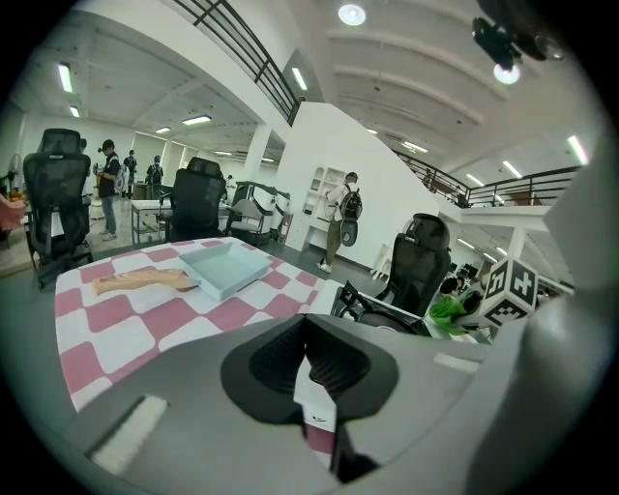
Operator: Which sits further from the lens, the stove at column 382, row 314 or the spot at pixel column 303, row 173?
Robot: The spot at pixel column 303, row 173
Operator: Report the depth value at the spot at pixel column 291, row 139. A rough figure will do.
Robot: 3.1 m
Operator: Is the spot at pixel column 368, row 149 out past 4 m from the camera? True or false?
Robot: False
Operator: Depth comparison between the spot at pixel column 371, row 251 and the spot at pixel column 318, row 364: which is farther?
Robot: The spot at pixel column 371, row 251
